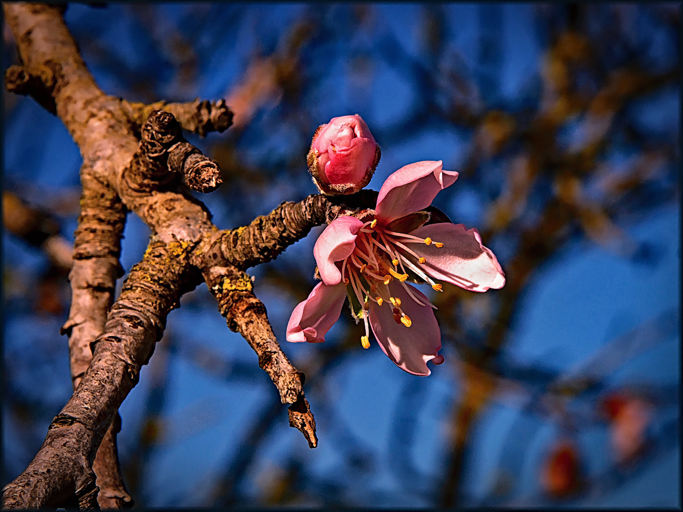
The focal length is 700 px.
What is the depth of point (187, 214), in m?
0.122
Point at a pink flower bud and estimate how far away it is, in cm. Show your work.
Position in the image: (343, 156)
Edges: (330, 195), (355, 114)
Size in the image = sqrt((355 - 330)^2 + (195 - 114)^2) = 85 px
True size ≈ 1.2 cm
Distance = focal length * true size / size in the image = 700 * 1.2 / 85 = 9.9 cm
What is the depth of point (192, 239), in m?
0.117
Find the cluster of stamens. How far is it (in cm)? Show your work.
Position in the image: (384, 271)
Edges: (367, 347), (385, 229)
Size in the image = sqrt((385 - 367)^2 + (347 - 229)^2) = 119 px
True size ≈ 1.9 cm
Distance = focal length * true size / size in the image = 700 * 1.9 / 119 = 11.2 cm
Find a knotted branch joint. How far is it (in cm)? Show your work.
Position in the image: (169, 158)
Edges: (140, 142), (219, 185)
Size in the image = sqrt((219 - 140)^2 + (185 - 142)^2) = 90 px
True size ≈ 1.4 cm
Distance = focal length * true size / size in the image = 700 * 1.4 / 90 = 10.9 cm
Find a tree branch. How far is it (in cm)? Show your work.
Position in the image: (261, 342)
Edges: (217, 265), (317, 444)
Size in the image = sqrt((317 - 217)^2 + (444 - 265)^2) = 205 px
True size ≈ 2.9 cm
Distance = focal length * true size / size in the image = 700 * 2.9 / 205 = 9.9 cm
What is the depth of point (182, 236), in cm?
11.7
